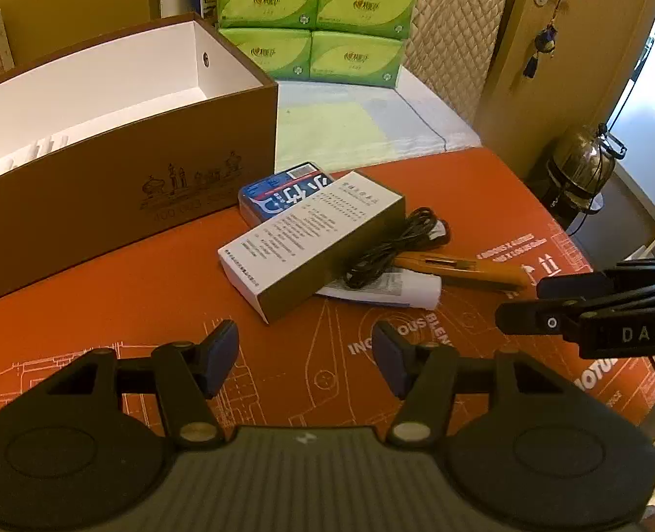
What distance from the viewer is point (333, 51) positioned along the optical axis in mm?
442

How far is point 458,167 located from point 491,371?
1.227ft

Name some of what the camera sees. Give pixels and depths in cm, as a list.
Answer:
- brown box (87, 203): 23.0 cm
- orange mat (131, 290): 26.8 cm

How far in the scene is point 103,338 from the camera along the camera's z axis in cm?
24.0

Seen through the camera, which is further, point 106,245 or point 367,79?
point 367,79

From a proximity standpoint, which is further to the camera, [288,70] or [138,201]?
[288,70]

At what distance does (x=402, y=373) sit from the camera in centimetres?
10.8

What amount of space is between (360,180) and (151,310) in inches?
7.93

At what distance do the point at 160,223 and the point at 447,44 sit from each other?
78.4 cm

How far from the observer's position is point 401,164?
40.2 centimetres

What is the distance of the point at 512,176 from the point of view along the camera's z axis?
41.9 cm

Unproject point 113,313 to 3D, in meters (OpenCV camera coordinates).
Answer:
(-0.169, 0.041, 0.254)

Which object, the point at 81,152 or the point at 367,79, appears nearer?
the point at 81,152

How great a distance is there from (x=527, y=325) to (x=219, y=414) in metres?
0.199

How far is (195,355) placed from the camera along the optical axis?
10.2 centimetres

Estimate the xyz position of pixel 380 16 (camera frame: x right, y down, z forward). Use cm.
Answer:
(7.5, -32.8, 39.8)

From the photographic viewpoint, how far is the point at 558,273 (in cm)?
33.3

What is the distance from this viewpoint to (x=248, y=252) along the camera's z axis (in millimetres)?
255
